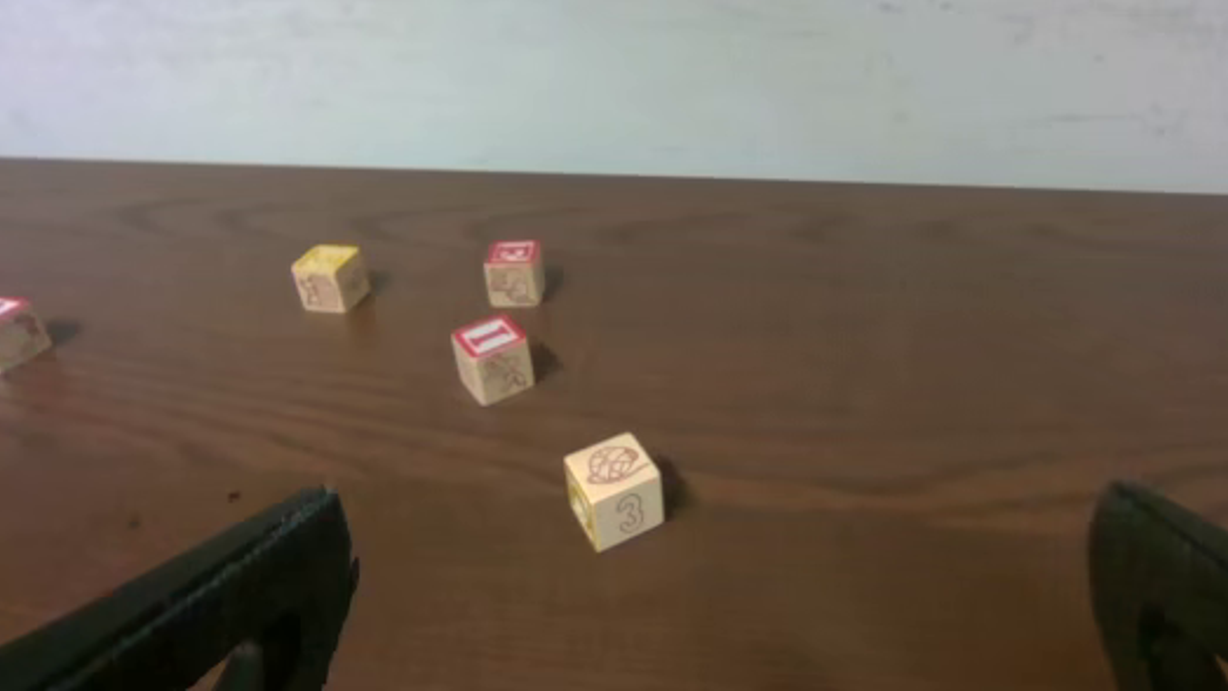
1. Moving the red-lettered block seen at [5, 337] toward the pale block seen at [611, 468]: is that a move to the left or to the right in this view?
right
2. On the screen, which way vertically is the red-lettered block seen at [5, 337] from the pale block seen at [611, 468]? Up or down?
up
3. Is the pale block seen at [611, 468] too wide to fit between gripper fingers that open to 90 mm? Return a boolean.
false
